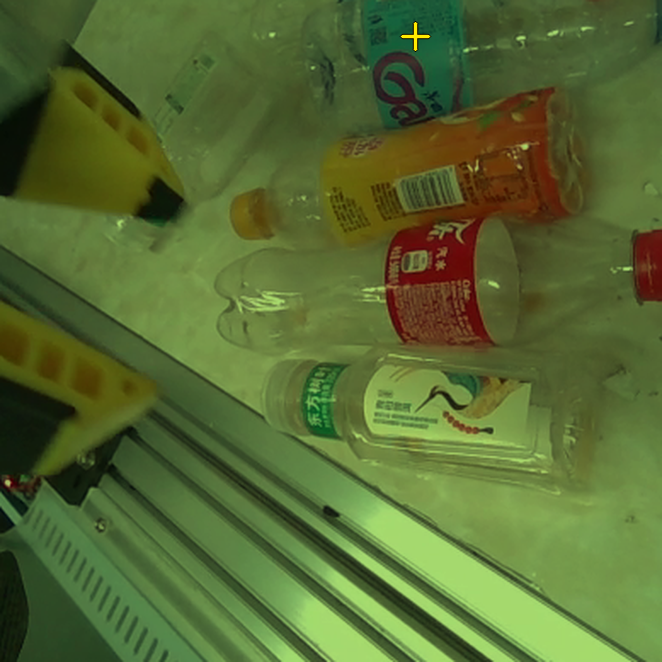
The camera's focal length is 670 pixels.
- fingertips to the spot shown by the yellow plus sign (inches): right: 1.3 / up: 2.4 / forward: 11.2
